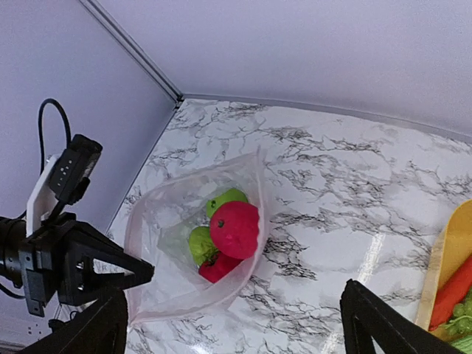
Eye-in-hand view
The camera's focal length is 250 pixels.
Input: Report fingertip-to-food near (234, 221) range. (in millimetres) No need to be exact.
Output: 220 millimeters
